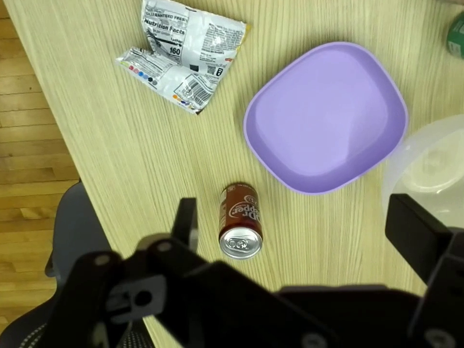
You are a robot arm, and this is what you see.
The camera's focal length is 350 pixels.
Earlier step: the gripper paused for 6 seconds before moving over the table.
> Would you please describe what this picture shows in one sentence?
A robot gripper is above a pale table holding a small soda can, a crumpled wrapper, a purple dish and a translucent bowl, with a wooden floor and part of a dark chair visible to the left.
> How wide must the gripper open to fit around the red Dr Pepper can at pixel (240,220) in m? Round it.
0.05 metres
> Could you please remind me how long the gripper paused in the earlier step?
6 seconds
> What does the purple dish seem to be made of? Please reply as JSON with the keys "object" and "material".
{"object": "purple dish", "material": "plastic"}
> Can I get the width of the purple square plate at pixel (326,119) in m? Round it.
0.19 metres
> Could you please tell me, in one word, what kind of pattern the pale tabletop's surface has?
Woodgrain
> Give the 3D distance separating the red Dr Pepper can at pixel (240,220) and the purple square plate at pixel (326,119). Report lengths in m. Round it.
0.18 metres
